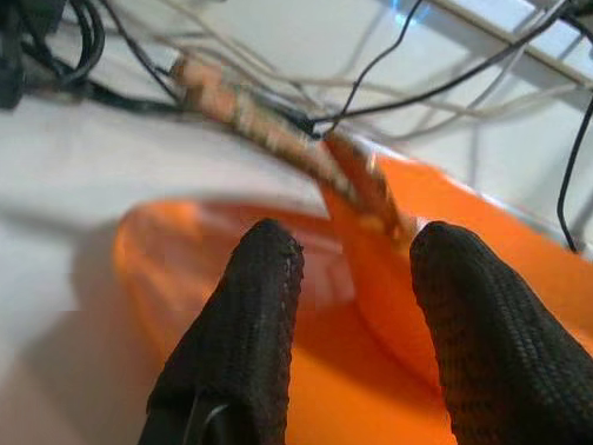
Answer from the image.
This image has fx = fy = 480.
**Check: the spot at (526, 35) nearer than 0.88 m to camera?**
Yep.

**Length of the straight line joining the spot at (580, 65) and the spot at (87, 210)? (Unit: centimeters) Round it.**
Roughly 53 cm.

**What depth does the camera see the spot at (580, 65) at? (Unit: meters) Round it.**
The spot at (580, 65) sits about 0.51 m away.

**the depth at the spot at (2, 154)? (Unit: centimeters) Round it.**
Roughly 25 cm.

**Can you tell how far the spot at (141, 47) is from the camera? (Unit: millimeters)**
It's roughly 516 mm from the lens.

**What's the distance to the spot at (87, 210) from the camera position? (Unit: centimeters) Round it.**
The depth is 23 cm.

